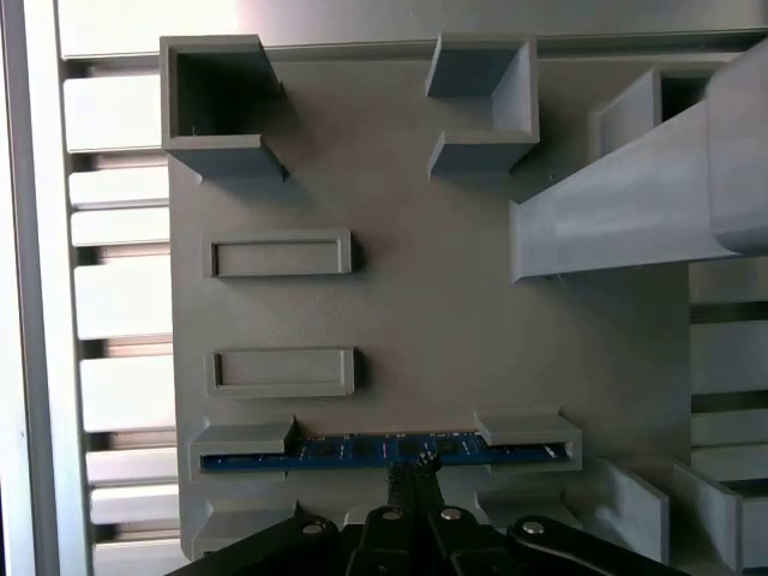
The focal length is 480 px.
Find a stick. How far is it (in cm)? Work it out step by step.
Pixel: (348, 450)
Edge pixels: (206, 455), (564, 445)
Size in pixels = √((564 - 206)² + (455 - 445)²) = 358 px
Real size ≈ 13.3 cm
Depth = focal length × real size / size in pixels = 480 × 13.3 / 358 = 17.8 cm
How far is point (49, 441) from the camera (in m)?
0.20
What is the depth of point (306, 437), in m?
0.19
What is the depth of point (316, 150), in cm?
19.4
